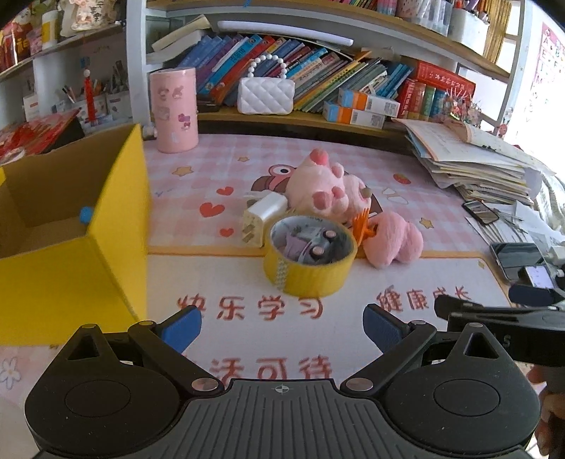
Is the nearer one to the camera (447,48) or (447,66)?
(447,48)

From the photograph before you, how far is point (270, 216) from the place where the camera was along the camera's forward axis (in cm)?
27.9

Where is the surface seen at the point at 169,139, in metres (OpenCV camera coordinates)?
(-0.217, -0.199, 0.440)

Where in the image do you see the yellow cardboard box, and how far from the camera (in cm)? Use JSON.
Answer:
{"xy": [81, 261], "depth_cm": 12.7}

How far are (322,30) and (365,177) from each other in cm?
44.3

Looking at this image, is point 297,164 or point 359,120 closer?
point 297,164

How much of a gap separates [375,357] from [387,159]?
46.3 cm

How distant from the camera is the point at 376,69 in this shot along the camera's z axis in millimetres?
523

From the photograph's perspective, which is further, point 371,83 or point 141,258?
point 371,83

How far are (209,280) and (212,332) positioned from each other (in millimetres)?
58

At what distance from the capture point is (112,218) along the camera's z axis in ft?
0.534

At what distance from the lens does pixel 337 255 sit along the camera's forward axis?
248 mm

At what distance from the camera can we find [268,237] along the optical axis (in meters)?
0.250

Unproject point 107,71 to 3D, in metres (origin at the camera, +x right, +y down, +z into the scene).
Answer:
(-0.597, -0.586, 0.597)

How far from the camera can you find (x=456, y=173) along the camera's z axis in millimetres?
427

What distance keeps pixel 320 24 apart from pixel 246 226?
0.608m

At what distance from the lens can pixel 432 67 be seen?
1.694 feet

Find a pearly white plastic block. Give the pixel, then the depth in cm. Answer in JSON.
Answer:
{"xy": [263, 217], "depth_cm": 27.2}

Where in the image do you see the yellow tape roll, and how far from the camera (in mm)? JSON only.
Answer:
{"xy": [311, 258], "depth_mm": 242}

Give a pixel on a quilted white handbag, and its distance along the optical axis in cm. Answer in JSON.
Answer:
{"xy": [266, 94], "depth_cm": 51.4}

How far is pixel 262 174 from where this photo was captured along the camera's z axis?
0.423m
